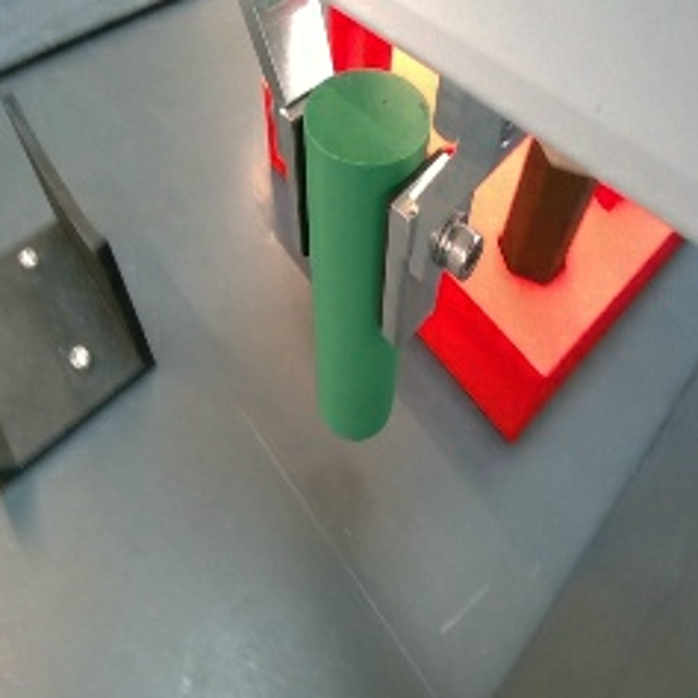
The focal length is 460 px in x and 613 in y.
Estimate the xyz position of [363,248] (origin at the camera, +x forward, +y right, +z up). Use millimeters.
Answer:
(135, 4, 22)

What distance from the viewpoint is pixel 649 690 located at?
0.520ft

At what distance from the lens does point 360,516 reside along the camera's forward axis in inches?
8.90

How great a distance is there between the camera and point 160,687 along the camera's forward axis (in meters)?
0.19

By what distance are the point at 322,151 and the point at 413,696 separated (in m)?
0.17

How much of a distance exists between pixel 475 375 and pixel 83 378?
21.3 centimetres

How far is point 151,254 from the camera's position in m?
0.30

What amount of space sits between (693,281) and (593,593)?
0.650ft

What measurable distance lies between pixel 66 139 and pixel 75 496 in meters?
0.23

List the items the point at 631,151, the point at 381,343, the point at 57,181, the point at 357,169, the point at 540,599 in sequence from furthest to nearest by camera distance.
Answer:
the point at 57,181, the point at 540,599, the point at 381,343, the point at 357,169, the point at 631,151

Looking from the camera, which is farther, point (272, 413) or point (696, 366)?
point (696, 366)

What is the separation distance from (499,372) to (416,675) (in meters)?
0.11

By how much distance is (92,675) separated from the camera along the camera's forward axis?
190 mm

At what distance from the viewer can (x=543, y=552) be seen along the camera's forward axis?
0.22 metres

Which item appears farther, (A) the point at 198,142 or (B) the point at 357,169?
(A) the point at 198,142

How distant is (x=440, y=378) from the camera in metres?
0.26

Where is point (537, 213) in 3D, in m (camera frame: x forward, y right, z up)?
(0.211, 0.086, 0.046)

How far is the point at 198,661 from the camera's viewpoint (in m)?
0.19

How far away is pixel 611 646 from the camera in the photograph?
0.18m

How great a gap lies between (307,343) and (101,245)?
0.12 metres

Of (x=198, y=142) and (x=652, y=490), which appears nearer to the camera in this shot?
(x=652, y=490)

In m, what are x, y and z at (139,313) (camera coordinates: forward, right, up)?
(0.277, -0.128, 0.016)

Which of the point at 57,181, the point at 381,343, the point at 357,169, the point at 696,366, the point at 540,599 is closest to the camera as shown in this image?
the point at 357,169
